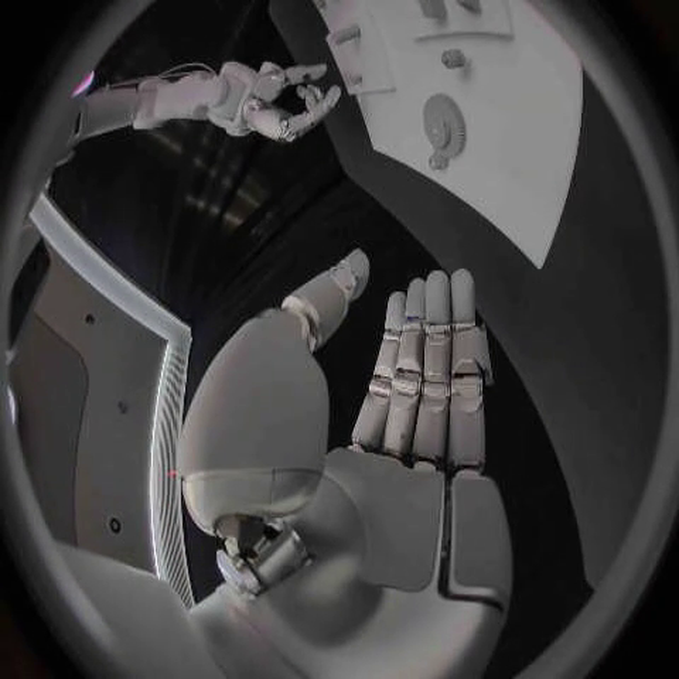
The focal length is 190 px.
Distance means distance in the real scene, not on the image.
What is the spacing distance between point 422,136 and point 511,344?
0.961ft

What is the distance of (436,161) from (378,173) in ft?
1.002

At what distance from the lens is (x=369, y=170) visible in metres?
0.486

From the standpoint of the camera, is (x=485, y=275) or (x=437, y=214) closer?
(x=485, y=275)

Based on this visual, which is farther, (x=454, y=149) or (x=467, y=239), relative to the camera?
(x=467, y=239)

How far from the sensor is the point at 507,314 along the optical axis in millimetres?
231

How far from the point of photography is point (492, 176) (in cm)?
13.6

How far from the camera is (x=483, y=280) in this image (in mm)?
258

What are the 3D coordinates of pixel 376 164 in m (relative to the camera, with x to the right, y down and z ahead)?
(0.089, -0.365, 0.419)

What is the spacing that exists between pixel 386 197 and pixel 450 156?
0.349 m

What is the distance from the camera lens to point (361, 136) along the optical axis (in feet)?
1.265

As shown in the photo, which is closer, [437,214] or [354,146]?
[437,214]

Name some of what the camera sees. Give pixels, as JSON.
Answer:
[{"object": "task board", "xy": [524, 157]}, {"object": "dark tabletop", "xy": [566, 368]}]

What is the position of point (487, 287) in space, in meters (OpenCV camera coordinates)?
(0.234, -0.067, 0.255)

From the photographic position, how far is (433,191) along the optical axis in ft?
0.886

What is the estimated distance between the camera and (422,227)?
1.239 ft

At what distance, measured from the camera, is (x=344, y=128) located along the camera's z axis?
1.450ft

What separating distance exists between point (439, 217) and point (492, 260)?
12.8 cm
